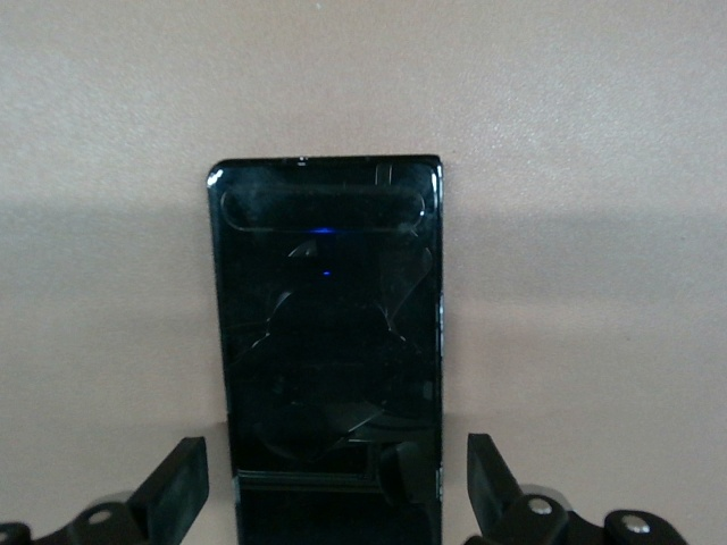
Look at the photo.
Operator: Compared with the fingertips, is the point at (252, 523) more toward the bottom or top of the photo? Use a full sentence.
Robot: The point at (252, 523) is closer to the bottom edge than the fingertips.
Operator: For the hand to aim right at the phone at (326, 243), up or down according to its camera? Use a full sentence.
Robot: In the gripper's camera frame, the direction toward the phone is up.
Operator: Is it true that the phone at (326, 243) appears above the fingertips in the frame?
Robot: Yes.
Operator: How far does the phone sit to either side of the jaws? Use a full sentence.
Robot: Compared with the fingertips, the phone sits off to the side by 2 mm left.
